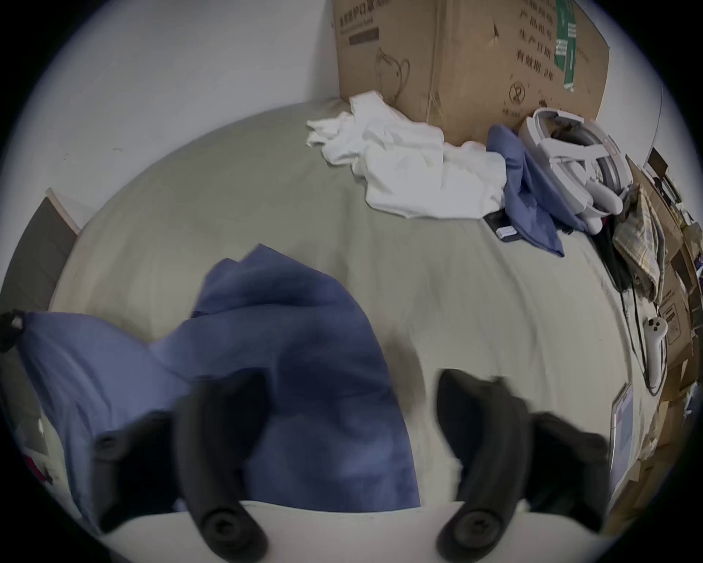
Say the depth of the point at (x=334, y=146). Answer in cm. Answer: 25.5 cm.
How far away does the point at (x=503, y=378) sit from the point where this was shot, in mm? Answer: 110 mm.
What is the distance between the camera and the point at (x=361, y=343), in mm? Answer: 121 mm.
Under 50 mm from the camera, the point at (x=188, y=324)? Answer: No.
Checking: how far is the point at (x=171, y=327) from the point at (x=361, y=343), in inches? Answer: 6.6 in.
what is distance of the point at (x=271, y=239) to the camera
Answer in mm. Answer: 181 mm.
